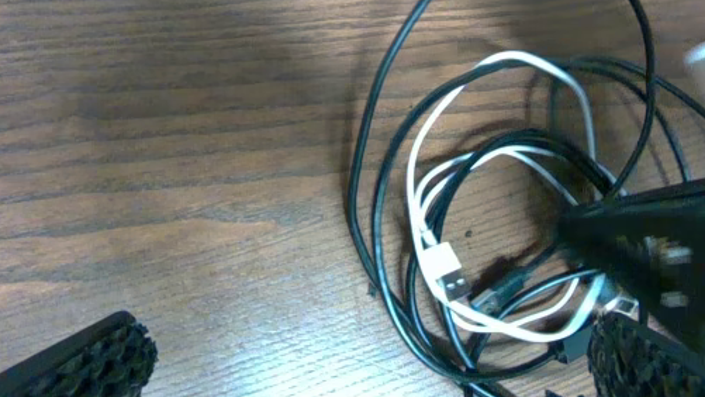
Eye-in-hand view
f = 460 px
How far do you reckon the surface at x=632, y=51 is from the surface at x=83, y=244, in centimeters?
32.6 cm

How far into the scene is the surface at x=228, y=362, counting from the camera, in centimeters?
20.4 cm

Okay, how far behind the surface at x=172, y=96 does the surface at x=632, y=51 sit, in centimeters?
7.3 cm

